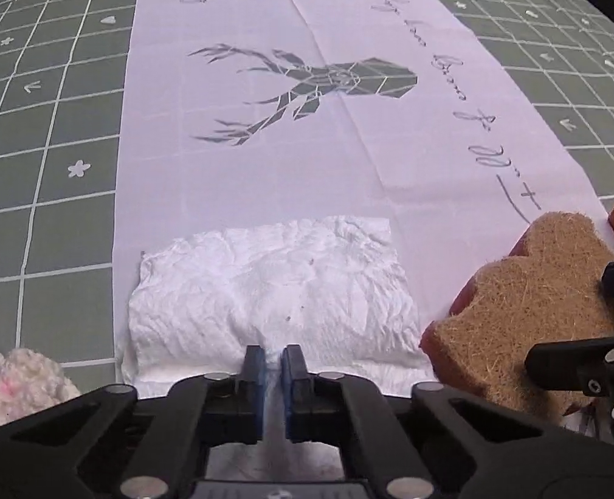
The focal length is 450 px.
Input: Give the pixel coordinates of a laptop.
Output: I don't see a laptop.
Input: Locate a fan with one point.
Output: I can't spot any fan.
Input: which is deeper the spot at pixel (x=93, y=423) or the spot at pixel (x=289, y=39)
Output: The spot at pixel (x=289, y=39), I'd say.
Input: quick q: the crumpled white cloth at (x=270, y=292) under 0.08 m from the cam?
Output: no
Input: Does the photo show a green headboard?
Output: no
